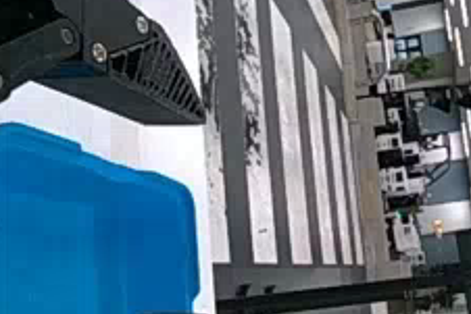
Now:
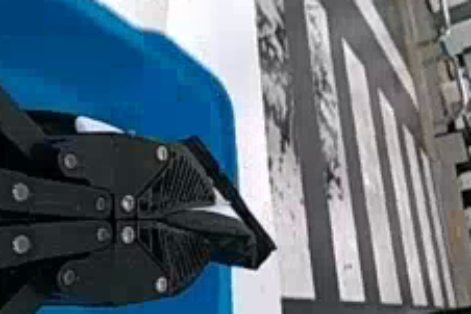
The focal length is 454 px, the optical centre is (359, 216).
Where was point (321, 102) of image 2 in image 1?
[245, 66]
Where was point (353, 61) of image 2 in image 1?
[278, 21]
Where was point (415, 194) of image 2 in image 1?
[333, 156]
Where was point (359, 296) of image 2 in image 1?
[272, 258]
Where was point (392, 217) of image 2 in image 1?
[309, 180]
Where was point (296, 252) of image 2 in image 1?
[214, 217]
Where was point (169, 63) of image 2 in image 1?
[155, 188]
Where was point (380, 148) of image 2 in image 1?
[300, 110]
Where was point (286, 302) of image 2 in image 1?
hidden
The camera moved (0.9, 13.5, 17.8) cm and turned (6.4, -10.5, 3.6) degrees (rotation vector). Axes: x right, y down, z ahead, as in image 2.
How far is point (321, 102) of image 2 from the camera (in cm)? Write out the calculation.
Same point in image 1: (245, 66)
Lens distortion: small
With the camera's turn undone = (245, 66) rotated by (-6.4, 10.5, -3.6) degrees = (325, 128)
Parallax in y = 128 - 102 = 26 px
Pixels from centre = 128 - 216 = -88 px
Depth = (focal length × move down - pixels from centre × move ahead) / parallax = (454 × 13.5 - (-88) × 17.8) / 26 = (6129 - (-1566.4)) / 26 = 7695.4 / 26 = 296.0 cm
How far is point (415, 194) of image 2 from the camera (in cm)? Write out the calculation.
Same point in image 1: (333, 156)
Lens distortion: small
With the camera's turn undone = (333, 156) rotated by (-6.4, 10.5, -3.6) degrees = (414, 206)
Parallax in y = 206 - 194 = 12 px
Pixels from centre = 206 - 216 = -10 px
Depth = (focal length × move down - pixels from centre × move ahead) / parallax = (454 × 13.5 - (-10) × 17.8) / 12 = (6129 - (-178)) / 12 = 6307 / 12 = 525.6 cm
